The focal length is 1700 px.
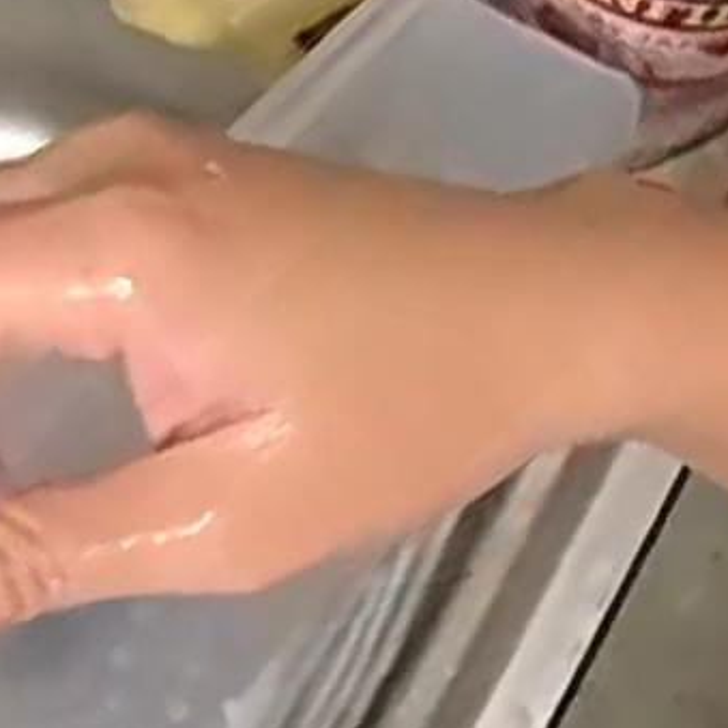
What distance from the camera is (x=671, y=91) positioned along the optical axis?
0.567 metres

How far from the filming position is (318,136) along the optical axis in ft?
1.406

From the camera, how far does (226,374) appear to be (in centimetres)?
24.1

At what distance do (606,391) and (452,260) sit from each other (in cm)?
3.1

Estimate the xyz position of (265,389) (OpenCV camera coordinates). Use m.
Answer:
(-0.014, 0.004, 0.243)

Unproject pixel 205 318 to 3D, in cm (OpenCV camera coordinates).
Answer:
(-2.2, -0.6, 23.9)

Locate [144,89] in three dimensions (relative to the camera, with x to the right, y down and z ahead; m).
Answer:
(-0.091, -0.114, 0.706)

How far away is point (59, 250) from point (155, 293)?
0.047ft

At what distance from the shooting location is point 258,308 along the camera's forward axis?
0.791ft

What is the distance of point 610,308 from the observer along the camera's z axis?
0.893 feet

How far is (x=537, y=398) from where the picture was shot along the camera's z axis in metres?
0.254

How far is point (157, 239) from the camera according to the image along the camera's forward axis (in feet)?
0.779

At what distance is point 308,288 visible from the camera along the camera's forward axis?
0.245 metres

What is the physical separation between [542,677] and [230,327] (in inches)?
11.08

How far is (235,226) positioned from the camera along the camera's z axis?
0.798ft
